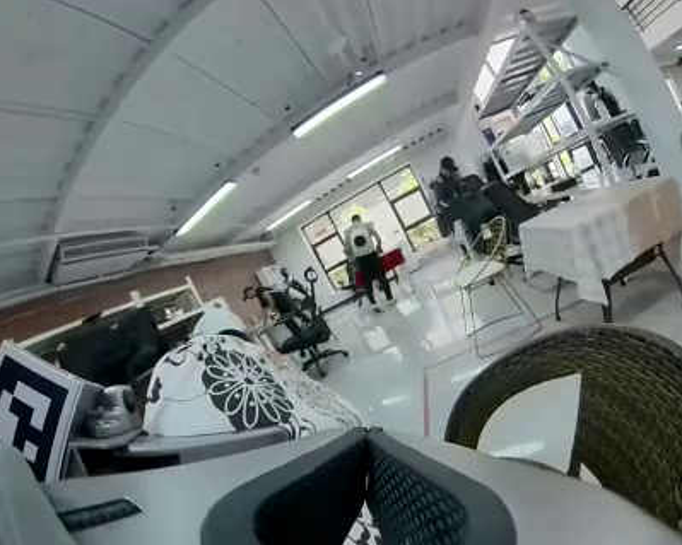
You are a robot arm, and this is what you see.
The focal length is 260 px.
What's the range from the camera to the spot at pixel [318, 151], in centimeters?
414
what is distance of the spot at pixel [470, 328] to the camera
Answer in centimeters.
180
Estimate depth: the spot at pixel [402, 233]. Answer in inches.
196
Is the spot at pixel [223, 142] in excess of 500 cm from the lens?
Nope.
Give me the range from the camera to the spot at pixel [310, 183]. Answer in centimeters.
483
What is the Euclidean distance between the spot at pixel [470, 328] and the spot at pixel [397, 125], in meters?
3.95
